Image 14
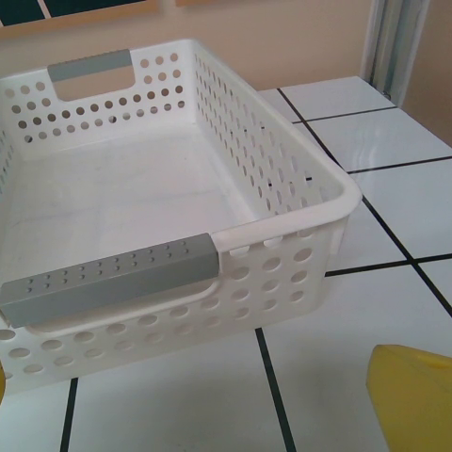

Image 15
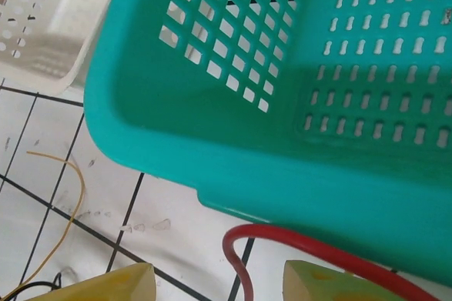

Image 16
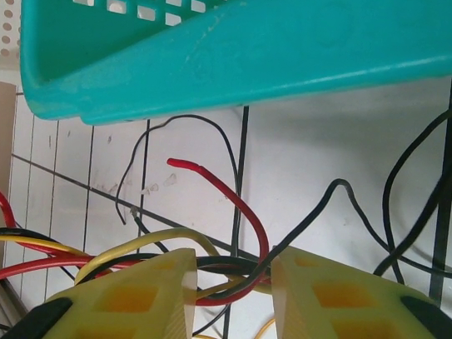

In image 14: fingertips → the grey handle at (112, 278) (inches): 2.0
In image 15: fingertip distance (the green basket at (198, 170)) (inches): 1.5
